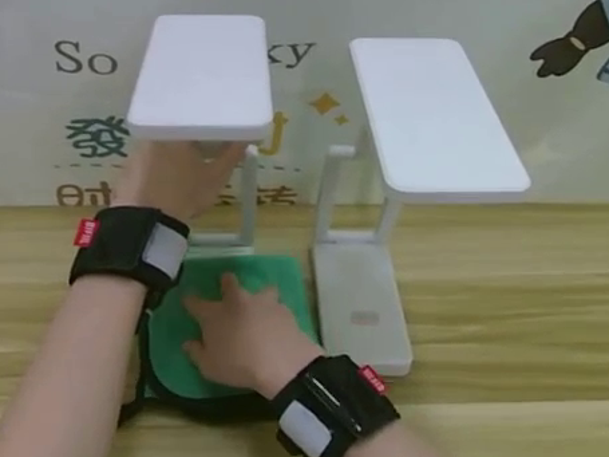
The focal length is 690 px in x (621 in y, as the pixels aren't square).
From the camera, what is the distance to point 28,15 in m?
0.499

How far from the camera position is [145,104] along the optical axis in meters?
0.339

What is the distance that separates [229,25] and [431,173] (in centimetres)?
16.9

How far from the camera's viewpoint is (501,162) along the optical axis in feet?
1.166

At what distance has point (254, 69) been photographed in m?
0.374

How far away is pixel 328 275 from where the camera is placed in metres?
0.645

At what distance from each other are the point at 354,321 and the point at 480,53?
0.272 meters

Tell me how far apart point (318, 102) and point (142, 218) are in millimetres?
257

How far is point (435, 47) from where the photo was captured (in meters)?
0.419

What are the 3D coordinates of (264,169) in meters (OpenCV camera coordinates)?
(-0.039, -0.064, 0.682)

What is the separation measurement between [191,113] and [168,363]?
283mm

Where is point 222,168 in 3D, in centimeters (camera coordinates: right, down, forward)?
(-6.0, -4.9, 50.7)

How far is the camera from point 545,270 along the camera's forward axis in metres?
0.694

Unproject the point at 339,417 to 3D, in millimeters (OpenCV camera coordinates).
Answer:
(18, 117, 418)

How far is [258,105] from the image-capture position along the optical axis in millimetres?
344

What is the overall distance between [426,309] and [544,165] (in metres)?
0.212

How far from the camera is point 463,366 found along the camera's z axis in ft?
1.958
